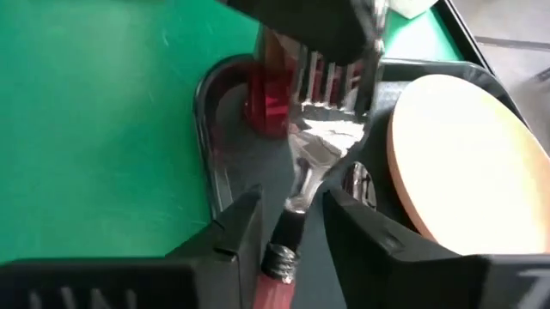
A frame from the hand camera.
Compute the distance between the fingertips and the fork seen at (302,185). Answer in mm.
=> 15 mm
